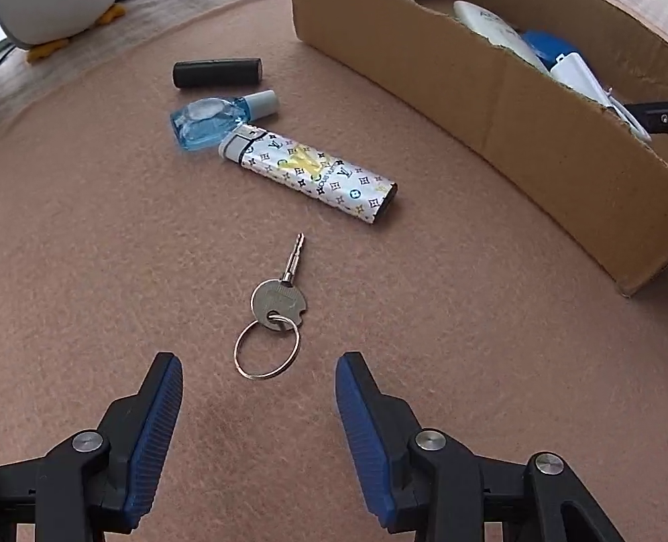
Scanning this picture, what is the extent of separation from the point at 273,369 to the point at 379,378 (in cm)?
3.6

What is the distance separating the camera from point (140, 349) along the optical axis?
0.14 meters

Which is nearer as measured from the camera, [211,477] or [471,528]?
[471,528]

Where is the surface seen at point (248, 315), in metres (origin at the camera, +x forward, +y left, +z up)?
(0.147, 0.031, -0.016)

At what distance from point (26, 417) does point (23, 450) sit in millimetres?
14

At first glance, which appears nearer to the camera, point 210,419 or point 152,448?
point 152,448

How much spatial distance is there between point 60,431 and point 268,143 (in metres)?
0.15

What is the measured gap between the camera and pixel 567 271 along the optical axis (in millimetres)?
160

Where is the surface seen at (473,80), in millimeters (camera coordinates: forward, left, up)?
(158, -63, 80)

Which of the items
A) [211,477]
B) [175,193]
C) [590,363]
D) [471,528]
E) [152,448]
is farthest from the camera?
[175,193]

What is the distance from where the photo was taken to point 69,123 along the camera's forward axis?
8.04 inches

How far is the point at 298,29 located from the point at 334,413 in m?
0.23

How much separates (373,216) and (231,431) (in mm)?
95

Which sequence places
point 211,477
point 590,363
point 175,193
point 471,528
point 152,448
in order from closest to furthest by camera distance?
point 471,528 → point 152,448 → point 211,477 → point 590,363 → point 175,193

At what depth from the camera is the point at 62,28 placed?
0.25 m

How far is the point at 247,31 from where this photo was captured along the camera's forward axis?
0.826ft

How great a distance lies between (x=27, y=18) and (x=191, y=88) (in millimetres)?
196

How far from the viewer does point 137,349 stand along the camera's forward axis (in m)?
0.14

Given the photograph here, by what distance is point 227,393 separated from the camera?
0.13 m

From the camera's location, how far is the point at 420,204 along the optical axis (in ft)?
0.57

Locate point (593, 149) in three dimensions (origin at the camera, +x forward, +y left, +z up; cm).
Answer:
(13.0, -10.1, 4.3)

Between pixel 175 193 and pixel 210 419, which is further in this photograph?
pixel 175 193

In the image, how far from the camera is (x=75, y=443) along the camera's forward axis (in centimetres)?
6.7
